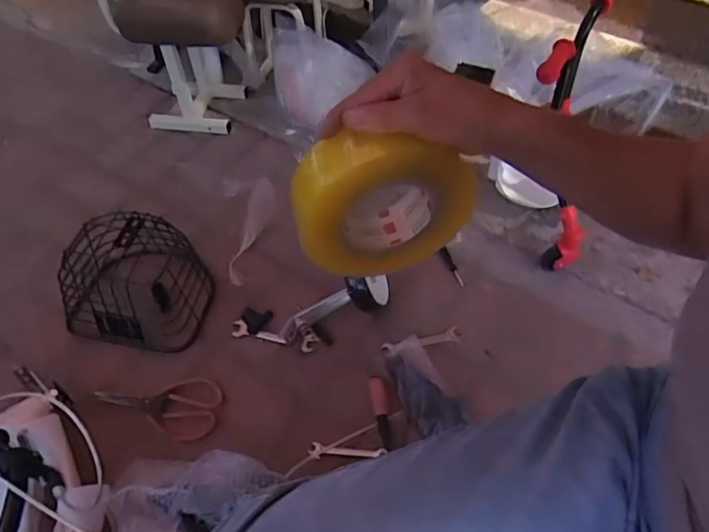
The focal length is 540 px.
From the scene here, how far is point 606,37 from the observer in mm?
1269

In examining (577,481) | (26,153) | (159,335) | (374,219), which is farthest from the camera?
(26,153)

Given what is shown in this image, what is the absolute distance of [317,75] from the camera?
1091mm

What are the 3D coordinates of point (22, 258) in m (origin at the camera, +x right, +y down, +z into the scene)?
(-0.631, -0.014, 1.042)

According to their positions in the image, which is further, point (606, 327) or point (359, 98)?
point (606, 327)

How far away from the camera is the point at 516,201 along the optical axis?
3.653 feet

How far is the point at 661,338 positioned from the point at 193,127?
1.095m

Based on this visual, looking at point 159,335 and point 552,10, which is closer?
point 159,335

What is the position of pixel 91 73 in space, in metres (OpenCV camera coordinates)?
(-0.687, -0.503, 1.423)

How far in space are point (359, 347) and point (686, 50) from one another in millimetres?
1032

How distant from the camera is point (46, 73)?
1409 mm

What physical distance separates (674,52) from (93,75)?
1449 mm

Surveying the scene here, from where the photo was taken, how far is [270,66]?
146.0 cm

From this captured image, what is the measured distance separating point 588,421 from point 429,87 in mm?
278

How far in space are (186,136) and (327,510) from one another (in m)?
1.138

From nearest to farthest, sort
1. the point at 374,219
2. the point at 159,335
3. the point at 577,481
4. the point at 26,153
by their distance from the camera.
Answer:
the point at 577,481
the point at 374,219
the point at 159,335
the point at 26,153

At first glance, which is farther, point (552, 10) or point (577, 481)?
point (552, 10)

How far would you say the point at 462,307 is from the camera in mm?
970

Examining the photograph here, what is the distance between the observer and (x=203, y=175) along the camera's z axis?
120.0cm

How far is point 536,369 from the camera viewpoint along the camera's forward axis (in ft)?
3.031

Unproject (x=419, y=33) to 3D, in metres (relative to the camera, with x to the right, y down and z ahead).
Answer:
(0.156, -0.557, 1.276)

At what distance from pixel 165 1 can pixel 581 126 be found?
941mm

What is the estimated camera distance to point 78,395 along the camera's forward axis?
0.894 meters
